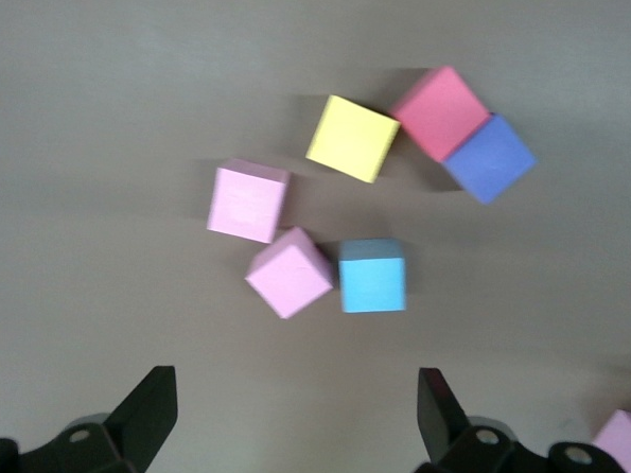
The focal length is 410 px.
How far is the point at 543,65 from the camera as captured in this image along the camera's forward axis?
398 mm

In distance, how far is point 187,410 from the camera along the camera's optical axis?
1.822ft

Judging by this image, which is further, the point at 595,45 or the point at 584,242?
the point at 584,242

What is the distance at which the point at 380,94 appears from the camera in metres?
0.41

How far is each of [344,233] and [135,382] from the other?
13.43 inches

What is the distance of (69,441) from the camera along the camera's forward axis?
10.3 cm

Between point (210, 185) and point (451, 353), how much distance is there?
0.36 meters

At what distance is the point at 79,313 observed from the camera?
50.8cm

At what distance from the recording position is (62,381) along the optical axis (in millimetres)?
544

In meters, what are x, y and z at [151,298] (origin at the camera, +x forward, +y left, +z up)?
(0.498, 0.198, -0.075)

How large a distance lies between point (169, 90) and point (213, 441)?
0.46 m

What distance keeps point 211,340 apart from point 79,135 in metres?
0.28

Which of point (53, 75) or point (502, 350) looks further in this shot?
point (502, 350)

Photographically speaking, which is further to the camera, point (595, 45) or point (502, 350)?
point (502, 350)

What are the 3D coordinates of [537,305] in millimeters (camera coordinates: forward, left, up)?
(486, -266, -83)

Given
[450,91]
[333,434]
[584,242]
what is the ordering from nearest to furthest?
[450,91] → [584,242] → [333,434]

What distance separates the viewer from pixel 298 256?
41.0 centimetres

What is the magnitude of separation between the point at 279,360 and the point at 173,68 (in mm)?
357

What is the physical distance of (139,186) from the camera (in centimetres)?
45.1

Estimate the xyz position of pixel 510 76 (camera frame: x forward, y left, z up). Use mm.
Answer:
(403, -194, 159)

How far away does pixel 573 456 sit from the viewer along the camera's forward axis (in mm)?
94

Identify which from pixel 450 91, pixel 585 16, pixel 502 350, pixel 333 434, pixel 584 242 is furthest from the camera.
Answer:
pixel 333 434

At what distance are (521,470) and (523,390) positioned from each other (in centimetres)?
50.5
